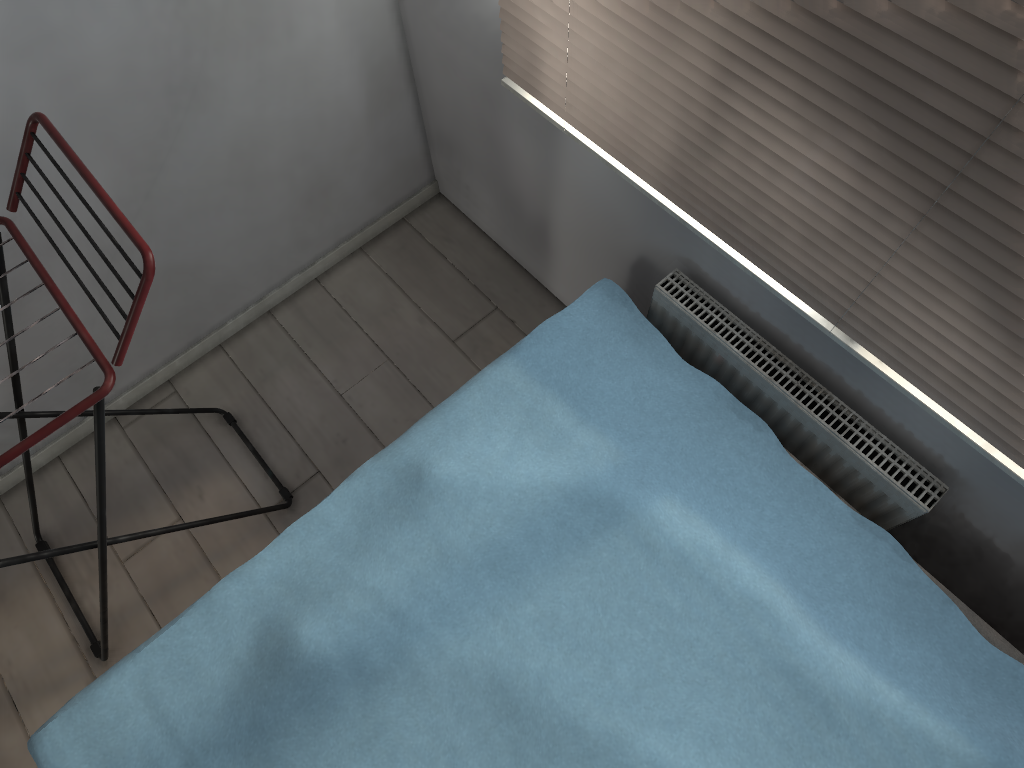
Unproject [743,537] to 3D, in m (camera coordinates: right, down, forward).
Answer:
(0.437, 0.290, 1.209)

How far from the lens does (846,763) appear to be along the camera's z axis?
40.72 inches

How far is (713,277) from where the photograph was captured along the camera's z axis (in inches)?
54.43

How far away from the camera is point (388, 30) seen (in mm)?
1718

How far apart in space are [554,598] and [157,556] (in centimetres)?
124.6

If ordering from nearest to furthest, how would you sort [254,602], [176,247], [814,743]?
[814,743] < [254,602] < [176,247]

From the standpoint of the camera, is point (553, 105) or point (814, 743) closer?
point (814, 743)

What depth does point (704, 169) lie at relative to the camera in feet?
3.60

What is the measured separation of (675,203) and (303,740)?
116.7 cm

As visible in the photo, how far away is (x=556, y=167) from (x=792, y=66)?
0.80 m

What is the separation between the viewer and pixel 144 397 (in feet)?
6.59

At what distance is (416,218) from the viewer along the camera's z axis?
89.17 inches

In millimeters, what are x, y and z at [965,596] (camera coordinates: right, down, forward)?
(996, 467, 1408)

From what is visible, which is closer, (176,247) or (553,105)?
(553,105)

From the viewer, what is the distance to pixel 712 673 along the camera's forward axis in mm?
1098

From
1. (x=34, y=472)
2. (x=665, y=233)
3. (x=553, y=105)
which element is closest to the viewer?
(x=553, y=105)

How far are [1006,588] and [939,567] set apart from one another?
0.14 metres

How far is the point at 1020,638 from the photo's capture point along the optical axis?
1352 millimetres

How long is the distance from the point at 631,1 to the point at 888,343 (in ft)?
2.20

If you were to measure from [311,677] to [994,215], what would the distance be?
4.015 feet

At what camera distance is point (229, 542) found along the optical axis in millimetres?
1801

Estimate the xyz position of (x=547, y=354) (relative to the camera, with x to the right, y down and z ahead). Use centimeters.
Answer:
(7.8, -6.5, 140.9)

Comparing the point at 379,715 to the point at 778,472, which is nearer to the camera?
the point at 379,715
